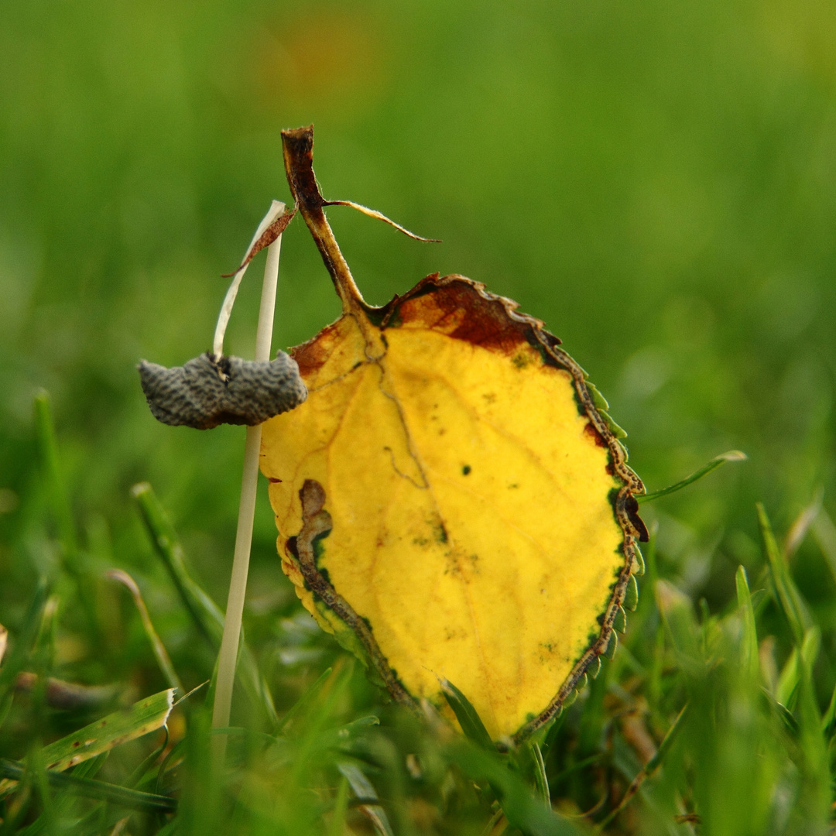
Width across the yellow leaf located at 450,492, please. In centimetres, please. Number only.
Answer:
3.1
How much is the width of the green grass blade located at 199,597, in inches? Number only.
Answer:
0.1
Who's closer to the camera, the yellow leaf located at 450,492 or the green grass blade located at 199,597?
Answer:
yellow leaf
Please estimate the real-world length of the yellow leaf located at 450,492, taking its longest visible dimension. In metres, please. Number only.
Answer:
0.056
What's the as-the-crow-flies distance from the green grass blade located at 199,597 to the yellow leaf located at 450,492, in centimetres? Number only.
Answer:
3.7
